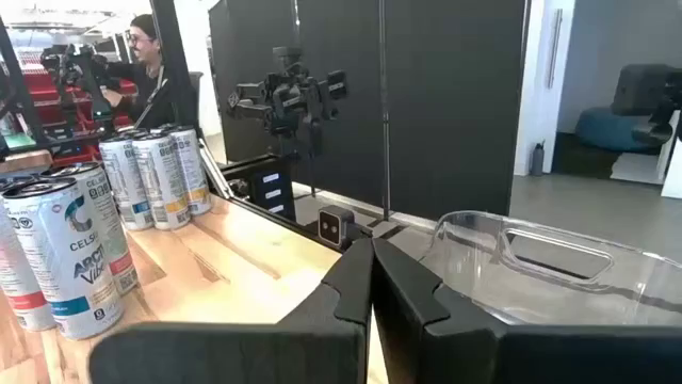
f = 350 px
Prompt: whats the distance gripper tips -> the soda can located at <50, 213>
I need it in cm.
Response: 33.4 cm

